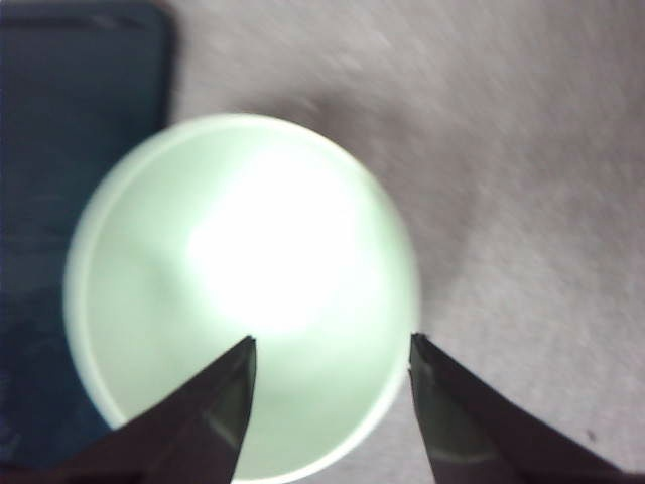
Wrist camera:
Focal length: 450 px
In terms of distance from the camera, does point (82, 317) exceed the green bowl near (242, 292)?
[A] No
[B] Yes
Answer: [A]
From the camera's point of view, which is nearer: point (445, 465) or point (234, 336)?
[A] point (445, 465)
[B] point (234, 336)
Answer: [A]
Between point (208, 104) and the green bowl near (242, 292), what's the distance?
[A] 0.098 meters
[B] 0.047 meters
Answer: [A]
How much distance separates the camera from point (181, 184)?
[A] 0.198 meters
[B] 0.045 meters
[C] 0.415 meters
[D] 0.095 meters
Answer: [A]
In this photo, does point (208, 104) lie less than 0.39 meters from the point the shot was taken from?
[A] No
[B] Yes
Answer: [B]
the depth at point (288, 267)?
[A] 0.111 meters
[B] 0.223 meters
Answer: [B]
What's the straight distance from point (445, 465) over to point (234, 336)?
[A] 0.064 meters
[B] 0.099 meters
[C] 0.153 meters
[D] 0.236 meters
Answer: [C]
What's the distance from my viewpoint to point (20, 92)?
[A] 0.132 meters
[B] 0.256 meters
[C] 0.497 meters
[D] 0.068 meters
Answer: [B]
